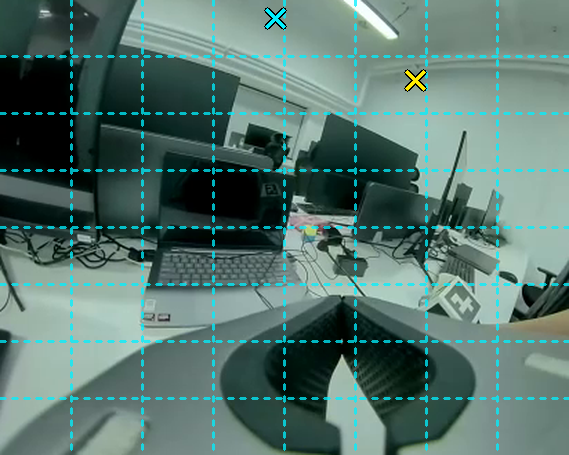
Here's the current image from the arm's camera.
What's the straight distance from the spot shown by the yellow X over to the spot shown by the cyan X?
2.30 m.
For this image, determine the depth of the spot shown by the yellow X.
2.26 m.
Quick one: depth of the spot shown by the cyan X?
2.13 m.
